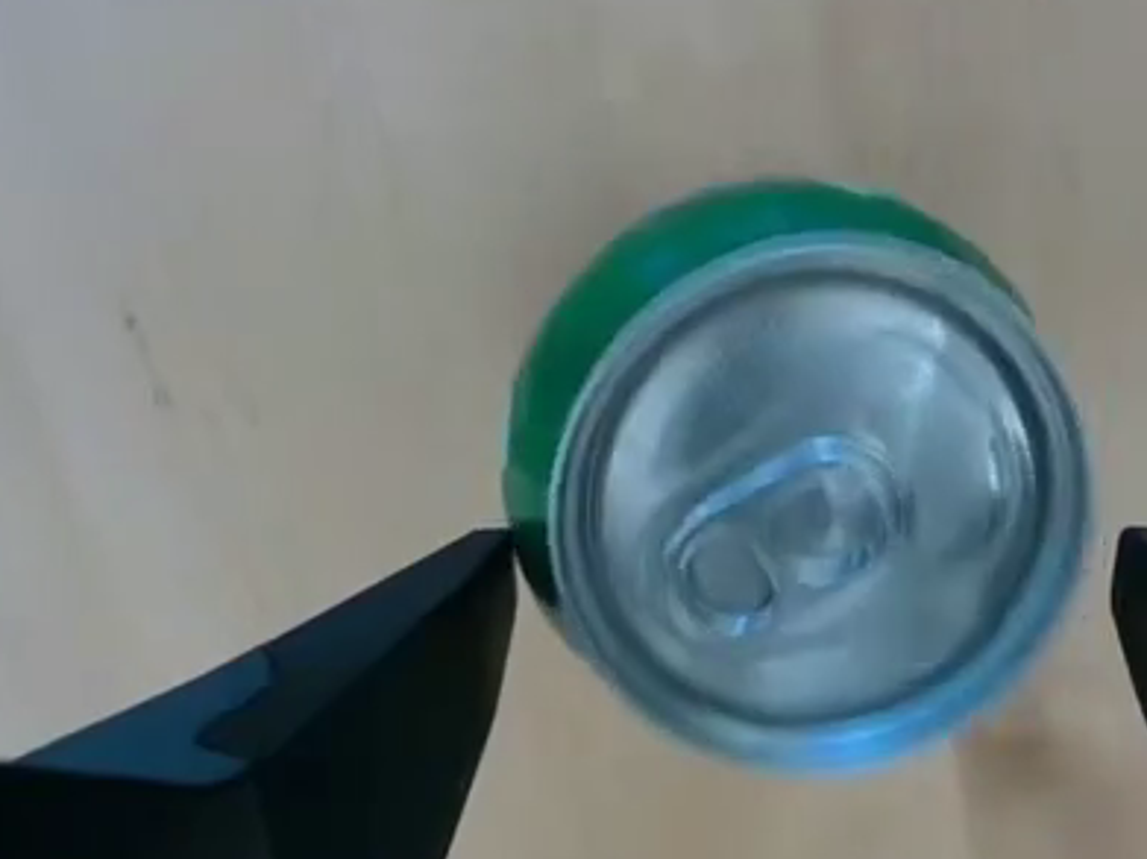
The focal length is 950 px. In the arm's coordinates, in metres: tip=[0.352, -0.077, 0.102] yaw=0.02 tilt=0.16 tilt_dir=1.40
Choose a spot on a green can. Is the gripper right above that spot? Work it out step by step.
Green can: at (796, 464)
Going straight down, the gripper lands at: (803, 568)
Error right in the image: about -0.001 m
Error up in the image: about 0.014 m
Image right, in the arm's axes = (cos(yaw), sin(yaw)) = (cos(0.02), sin(0.02)) = (1.000, 0.020)
Image up, in the arm's axes = (-sin(yaw), cos(yaw)) = (-0.020, 1.000)
Move = error right * image right + error up * image up = -0.001 * (1.000, 0.020) + 0.014 * (-0.020, 1.000) = (-0.001, 0.014) m
Goal = tip + move = (0.352, -0.077) + (-0.001, 0.014) = (0.351, -0.063) m
Length of the move = sqrt((-0.001)^2 + 0.014^2) = 0.014 m
Lined up (within 0.02 m)? 0.014 < 0.02, so yes
